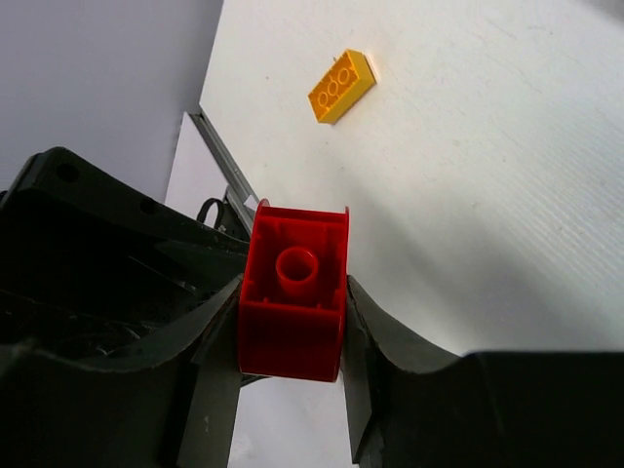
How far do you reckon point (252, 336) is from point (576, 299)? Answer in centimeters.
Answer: 21.7 cm
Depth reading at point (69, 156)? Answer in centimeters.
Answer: 15.0 cm
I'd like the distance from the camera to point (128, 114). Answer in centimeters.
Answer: 62.0 cm
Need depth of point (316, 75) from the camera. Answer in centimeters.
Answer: 39.4 cm
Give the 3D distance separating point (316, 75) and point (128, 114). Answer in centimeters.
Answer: 38.2 cm
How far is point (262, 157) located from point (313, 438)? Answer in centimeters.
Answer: 36.1 cm
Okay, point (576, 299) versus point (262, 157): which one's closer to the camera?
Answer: point (576, 299)
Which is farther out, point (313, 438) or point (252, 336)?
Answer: point (313, 438)
